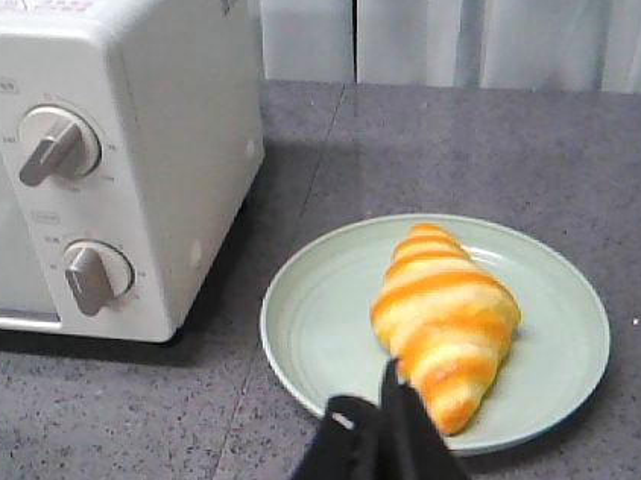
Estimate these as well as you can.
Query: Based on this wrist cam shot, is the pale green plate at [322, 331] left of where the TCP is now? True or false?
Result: True
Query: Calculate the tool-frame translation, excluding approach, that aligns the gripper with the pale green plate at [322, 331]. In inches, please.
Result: Left: 1.0 in; down: 5.2 in
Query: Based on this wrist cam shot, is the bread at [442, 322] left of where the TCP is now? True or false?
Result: False
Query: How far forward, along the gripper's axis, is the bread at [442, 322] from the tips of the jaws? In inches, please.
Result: About 9.9 in
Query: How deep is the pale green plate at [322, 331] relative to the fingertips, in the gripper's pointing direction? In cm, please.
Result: About 29.7 cm
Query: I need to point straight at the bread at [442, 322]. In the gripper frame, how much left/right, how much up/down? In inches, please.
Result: Right: 1.6 in; down: 4.1 in
